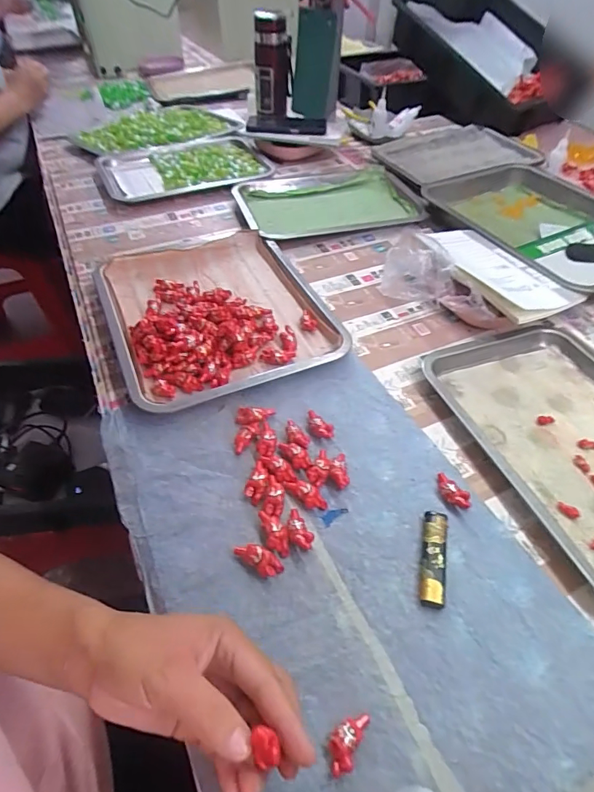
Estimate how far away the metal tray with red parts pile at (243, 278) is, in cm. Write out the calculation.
Edge pixels: (127, 392), (343, 325)
Actual size ≈ 29.9 cm
Size in the image = √((343 - 127)² + (392 - 325)²) = 226 px
Focal length ≈ 450 px
Distance from the camera = focal length × actual size / size in the image = 450 × 29.9 / 226 = 59.5 cm
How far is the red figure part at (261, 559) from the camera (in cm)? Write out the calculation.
Edge pixels: (237, 546), (277, 575)
Actual size ≈ 4.1 cm
Size in the image = √((277 - 237)² + (575 - 546)²) = 49 px
Distance from the camera = focal length × actual size / size in the image = 450 × 4.1 / 49 = 37.7 cm
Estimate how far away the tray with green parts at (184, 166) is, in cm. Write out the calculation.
Edge pixels: (102, 183), (263, 156)
Actual size ≈ 32.7 cm
Size in the image = √((263 - 102)² + (183 - 156)²) = 163 px
Distance from the camera = focal length × actual size / size in the image = 450 × 32.7 / 163 = 90.3 cm
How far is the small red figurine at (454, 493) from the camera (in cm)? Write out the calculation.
Edge pixels: (436, 478), (470, 506)
Actual size ≈ 4.1 cm
Size in the image = √((470 - 436)² + (506 - 478)²) = 44 px
Distance from the camera = focal length × actual size / size in the image = 450 × 4.1 / 44 = 41.9 cm
